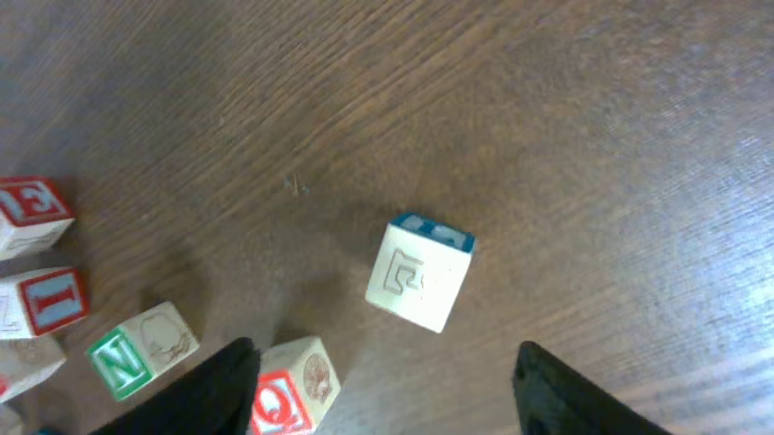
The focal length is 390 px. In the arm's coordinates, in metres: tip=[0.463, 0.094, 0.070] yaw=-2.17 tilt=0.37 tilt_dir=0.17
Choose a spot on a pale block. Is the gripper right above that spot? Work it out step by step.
Pale block: at (426, 251)
Spot straight below the gripper: (417, 295)
Error right in the image ≈ 0.003 m
Error up in the image ≈ 0.017 m
Image right, in the arm's axes = (cos(yaw), sin(yaw)) = (cos(-2.17), sin(-2.17)) = (-0.564, -0.826)
Image up, in the arm's axes = (-sin(yaw), cos(yaw)) = (0.826, -0.564)
Move = error right * image right + error up * image up = 0.003 * (-0.564, -0.826) + 0.017 * (0.826, -0.564) = (0.012, -0.012) m
Target = tip + move = (0.463, 0.094) + (0.012, -0.012) = (0.475, 0.082) m
Length of the move = sqrt(0.012^2 + (-0.012)^2) = 0.017 m
Lined up (within 0.02 m)? 0.017 < 0.02, so yes
